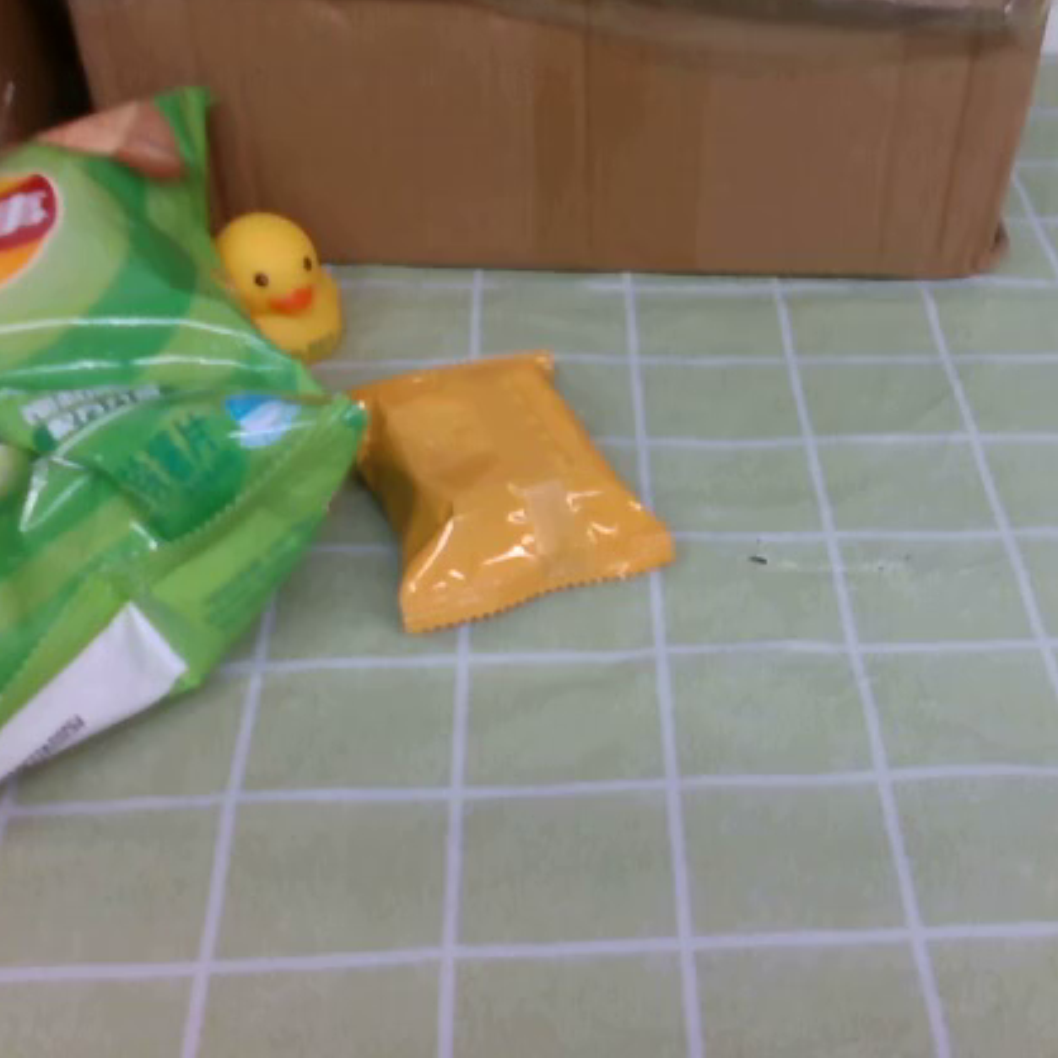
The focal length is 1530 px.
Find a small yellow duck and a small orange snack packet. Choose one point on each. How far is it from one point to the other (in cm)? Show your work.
Small yellow duck: pixel (282, 284), depth ≈ 43.2 cm
Small orange snack packet: pixel (507, 507), depth ≈ 37.7 cm
Offset across the image ≈ 9.3 cm
Depth offset = 43.2 - 37.7 = 5.5 cm
Total distance = √(offset across the image² + depth offset²) = √(9.3² + 5.5²) = 10.8 cm
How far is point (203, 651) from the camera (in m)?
0.34
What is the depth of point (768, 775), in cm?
34.9
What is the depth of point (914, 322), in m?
0.49
